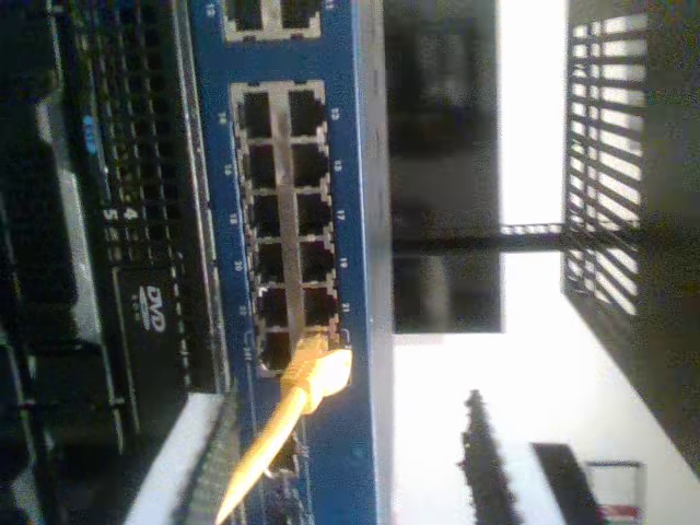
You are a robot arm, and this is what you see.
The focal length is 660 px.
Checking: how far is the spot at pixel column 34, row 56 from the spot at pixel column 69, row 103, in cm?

That's roughly 1.4 cm.

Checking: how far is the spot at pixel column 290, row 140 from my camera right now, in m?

Somewhere near 0.184 m.

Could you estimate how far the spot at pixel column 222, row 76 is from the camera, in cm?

The spot at pixel column 222, row 76 sits about 17.9 cm away.

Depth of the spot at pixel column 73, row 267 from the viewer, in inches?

About 7.2 in.

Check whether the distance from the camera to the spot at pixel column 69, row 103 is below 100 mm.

no

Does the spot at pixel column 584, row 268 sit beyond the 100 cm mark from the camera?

no

